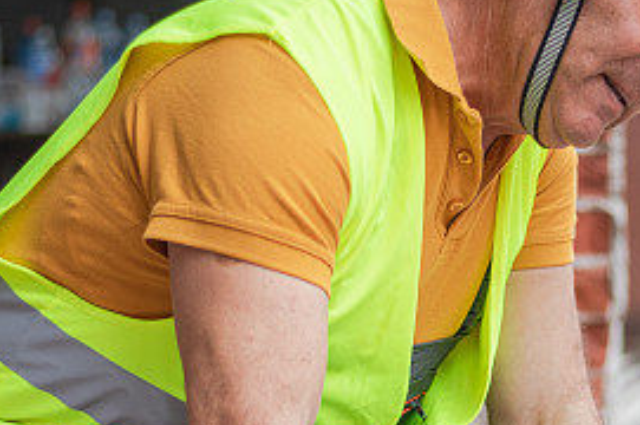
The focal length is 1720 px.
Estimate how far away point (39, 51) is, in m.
7.602
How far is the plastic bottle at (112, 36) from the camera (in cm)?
825.8
